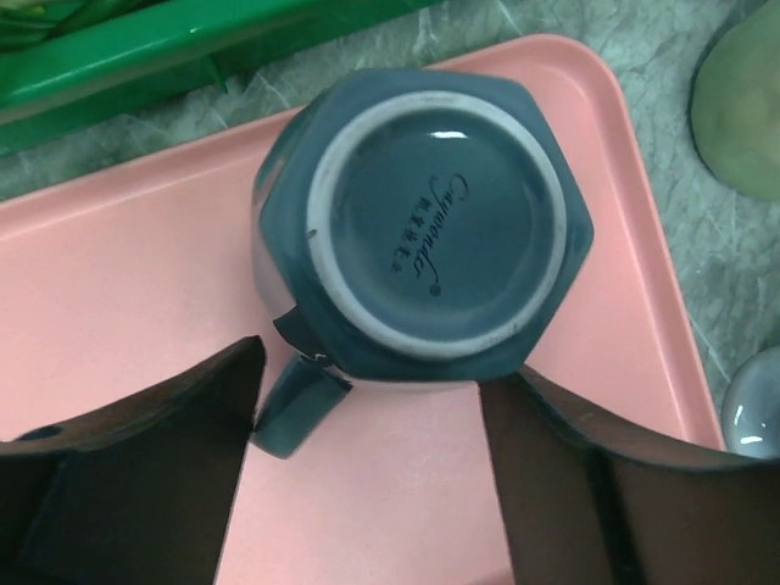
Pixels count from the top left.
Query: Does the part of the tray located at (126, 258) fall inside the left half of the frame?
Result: yes
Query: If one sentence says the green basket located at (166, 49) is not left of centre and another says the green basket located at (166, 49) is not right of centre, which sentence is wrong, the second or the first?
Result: the first
